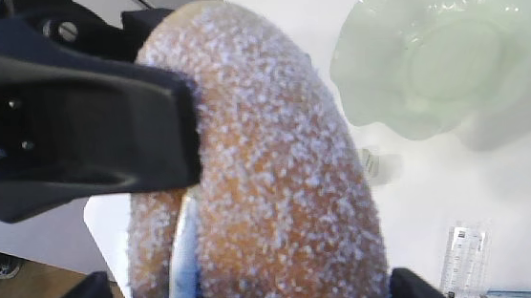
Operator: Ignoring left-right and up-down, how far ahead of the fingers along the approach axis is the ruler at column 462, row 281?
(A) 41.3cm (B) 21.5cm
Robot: B
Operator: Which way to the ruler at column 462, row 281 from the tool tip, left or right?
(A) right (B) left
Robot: A
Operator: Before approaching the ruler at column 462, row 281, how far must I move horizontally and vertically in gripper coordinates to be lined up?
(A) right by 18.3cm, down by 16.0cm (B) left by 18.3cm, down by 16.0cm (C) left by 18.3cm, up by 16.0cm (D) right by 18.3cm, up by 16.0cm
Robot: A
